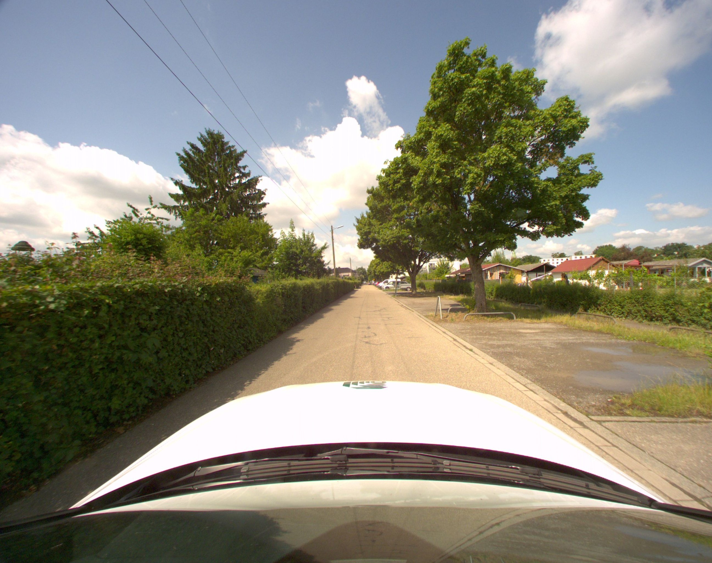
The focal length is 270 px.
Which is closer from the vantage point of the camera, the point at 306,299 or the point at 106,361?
the point at 106,361

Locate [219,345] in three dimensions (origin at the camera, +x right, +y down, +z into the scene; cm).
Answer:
(-257, 116, 482)

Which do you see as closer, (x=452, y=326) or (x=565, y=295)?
(x=452, y=326)

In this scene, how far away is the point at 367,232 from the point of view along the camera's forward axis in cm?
2283

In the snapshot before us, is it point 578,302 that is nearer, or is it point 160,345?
point 160,345

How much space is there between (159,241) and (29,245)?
3973 mm

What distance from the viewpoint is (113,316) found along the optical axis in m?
2.83

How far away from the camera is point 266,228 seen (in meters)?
22.9

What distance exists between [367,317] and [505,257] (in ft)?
195

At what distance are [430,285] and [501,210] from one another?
28.7 meters

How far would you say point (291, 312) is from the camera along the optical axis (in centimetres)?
974

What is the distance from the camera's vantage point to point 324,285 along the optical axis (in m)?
17.1

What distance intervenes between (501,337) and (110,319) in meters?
7.60

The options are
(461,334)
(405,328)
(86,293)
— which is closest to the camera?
(86,293)

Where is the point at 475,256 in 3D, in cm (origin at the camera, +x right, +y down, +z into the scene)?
(438, -88, 1021)

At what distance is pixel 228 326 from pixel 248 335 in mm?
972

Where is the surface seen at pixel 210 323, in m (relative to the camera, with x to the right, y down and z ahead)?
(-2.54, 0.72, 4.50)

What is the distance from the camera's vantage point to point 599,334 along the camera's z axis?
715 centimetres

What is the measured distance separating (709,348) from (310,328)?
8.19 m

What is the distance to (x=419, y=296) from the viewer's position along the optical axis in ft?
76.8

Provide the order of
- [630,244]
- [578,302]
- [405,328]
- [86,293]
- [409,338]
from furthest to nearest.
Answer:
1. [630,244]
2. [578,302]
3. [405,328]
4. [409,338]
5. [86,293]

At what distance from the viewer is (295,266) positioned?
22.3 m

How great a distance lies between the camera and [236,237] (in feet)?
71.5
